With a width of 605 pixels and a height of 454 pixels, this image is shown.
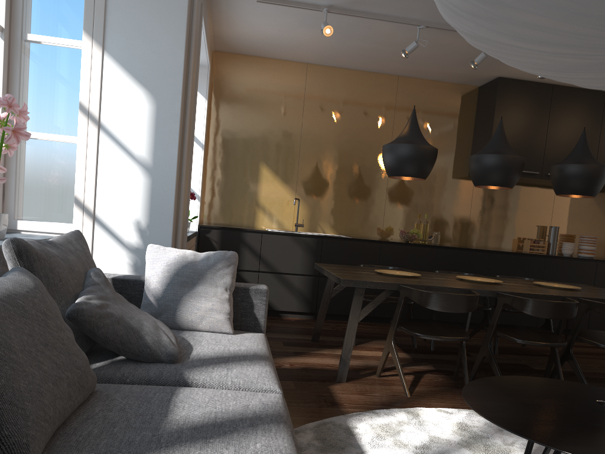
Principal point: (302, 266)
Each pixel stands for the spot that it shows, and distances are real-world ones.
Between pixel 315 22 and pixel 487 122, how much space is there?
7.91ft

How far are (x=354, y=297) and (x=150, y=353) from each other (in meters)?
1.73

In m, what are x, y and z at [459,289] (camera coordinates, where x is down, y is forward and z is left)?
(0.15, 3.48, -1.05)

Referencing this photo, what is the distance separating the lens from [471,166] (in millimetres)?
4001

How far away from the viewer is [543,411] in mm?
1741

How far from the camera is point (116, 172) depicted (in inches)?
119

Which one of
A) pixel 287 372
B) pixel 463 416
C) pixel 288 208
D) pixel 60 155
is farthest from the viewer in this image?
pixel 60 155

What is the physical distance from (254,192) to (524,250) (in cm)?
335

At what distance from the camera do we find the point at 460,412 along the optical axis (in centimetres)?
302

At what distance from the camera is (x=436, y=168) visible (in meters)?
6.23

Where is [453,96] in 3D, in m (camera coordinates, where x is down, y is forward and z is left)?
(-2.01, 6.17, -1.78)

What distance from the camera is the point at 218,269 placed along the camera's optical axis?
2684mm

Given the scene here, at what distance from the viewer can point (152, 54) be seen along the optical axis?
2994 millimetres

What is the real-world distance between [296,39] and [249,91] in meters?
0.91

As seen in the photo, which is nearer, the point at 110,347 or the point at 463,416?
the point at 110,347

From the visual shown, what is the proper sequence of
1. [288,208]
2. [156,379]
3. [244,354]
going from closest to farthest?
1. [156,379]
2. [244,354]
3. [288,208]

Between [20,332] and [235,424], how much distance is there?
24.4 inches

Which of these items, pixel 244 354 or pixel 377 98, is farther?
pixel 377 98

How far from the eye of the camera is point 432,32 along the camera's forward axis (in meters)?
4.65

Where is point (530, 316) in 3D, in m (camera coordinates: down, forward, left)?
(0.56, 5.82, -2.54)

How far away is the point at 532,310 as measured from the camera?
3.29 meters

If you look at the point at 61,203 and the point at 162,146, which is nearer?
the point at 162,146

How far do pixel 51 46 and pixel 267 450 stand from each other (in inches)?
866
